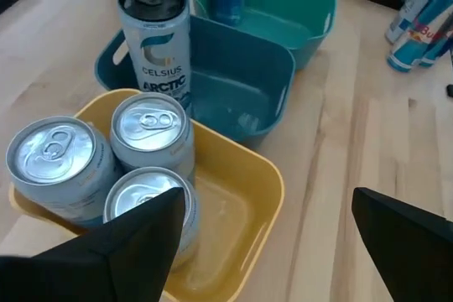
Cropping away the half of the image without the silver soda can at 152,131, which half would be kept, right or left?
Left.

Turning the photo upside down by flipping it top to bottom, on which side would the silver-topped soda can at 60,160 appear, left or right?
Left.

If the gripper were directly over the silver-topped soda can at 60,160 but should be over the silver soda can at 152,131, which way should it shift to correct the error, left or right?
Right.

